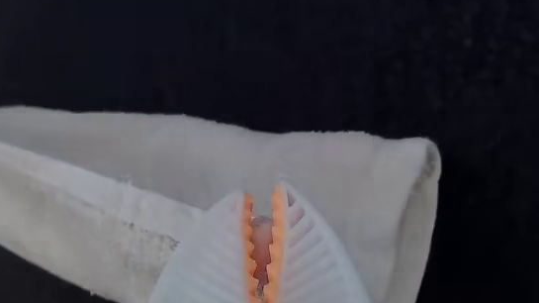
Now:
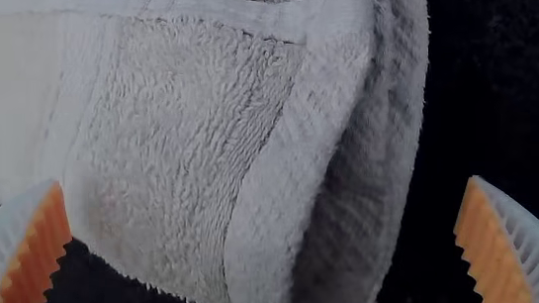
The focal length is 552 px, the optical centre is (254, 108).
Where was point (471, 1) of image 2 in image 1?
[461, 193]
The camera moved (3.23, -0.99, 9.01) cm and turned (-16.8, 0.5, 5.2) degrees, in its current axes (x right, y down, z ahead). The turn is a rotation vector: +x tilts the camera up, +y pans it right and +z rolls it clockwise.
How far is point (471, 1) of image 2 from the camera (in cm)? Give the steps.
Same point in image 1: (461, 193)
Lens distortion: too large to triangulate
Estimated depth ≈ 10.6 cm
